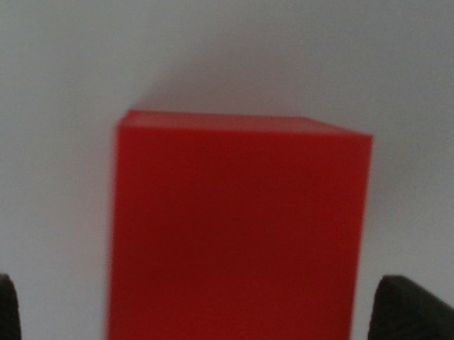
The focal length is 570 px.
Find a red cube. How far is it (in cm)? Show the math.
Position in the image: (240, 187)
Opposite edges: (112, 242), (357, 255)
Size in pixels = √((357 - 112)² + (255 - 242)²) = 245 px
Real size ≈ 4.8 cm
Distance = focal length · real size / size in pixels = 570 · 4.8 / 245 = 11.2 cm
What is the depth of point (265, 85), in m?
0.159
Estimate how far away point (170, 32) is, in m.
0.156
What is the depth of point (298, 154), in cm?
10.9
